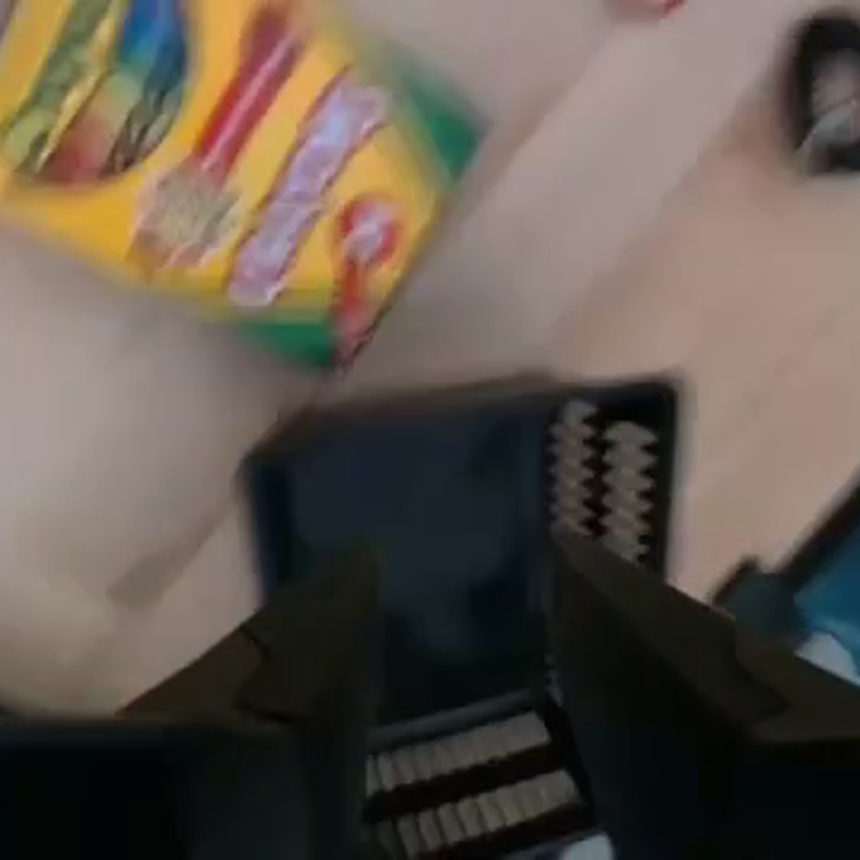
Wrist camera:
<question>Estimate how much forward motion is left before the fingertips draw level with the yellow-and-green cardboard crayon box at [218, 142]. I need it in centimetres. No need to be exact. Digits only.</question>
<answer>8</answer>
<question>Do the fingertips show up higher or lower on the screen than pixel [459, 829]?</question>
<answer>higher</answer>
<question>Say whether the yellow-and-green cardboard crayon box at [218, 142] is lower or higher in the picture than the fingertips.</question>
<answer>higher</answer>
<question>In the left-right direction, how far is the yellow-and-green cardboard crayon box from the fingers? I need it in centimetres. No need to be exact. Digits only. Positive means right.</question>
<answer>-5</answer>
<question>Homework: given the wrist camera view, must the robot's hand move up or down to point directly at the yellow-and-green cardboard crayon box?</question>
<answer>up</answer>
